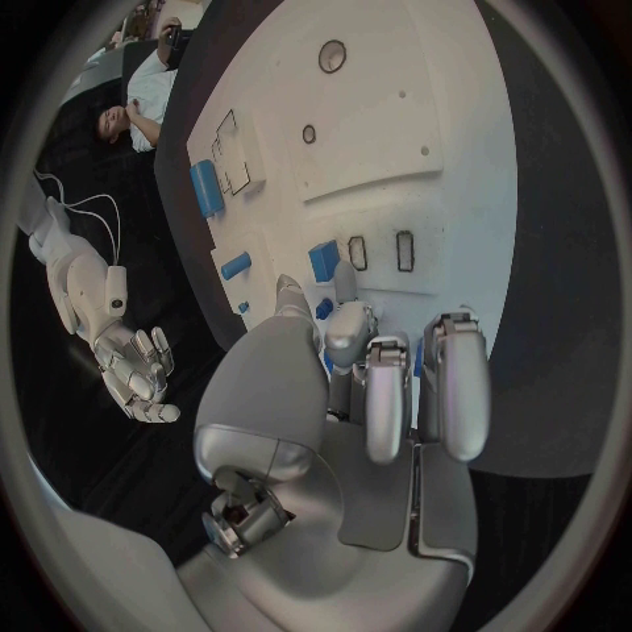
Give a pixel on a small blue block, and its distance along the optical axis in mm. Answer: (321, 257), 134 millimetres
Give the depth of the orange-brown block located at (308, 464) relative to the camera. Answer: Not in view
